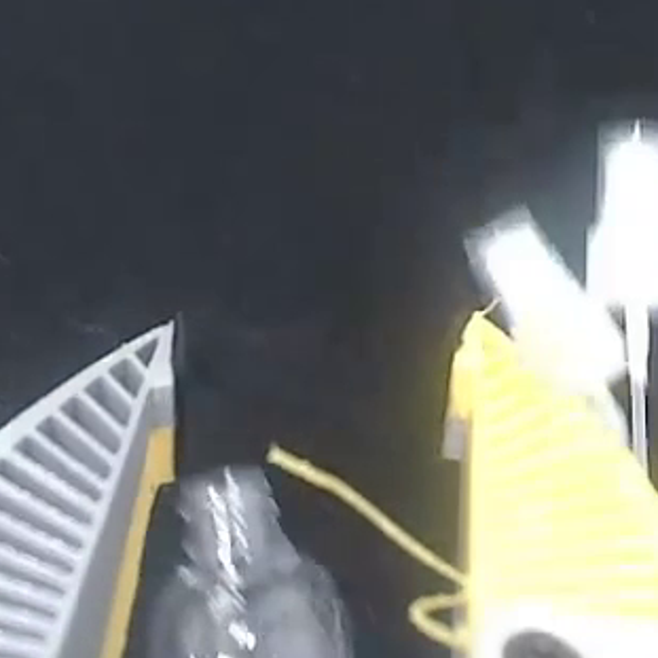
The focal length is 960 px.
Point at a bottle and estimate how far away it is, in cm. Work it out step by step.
Pixel: (252, 654)
Opposite edges: (159, 600), (339, 600)
Span in pixels = 339 - 159 = 180 px
Physical span: about 3.7 cm
Depth = focal length * physical span / span in pixels = 960 * 3.7 / 180 = 19.7 cm
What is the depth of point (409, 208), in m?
0.23
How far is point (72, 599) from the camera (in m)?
0.09
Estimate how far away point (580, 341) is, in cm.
23.3
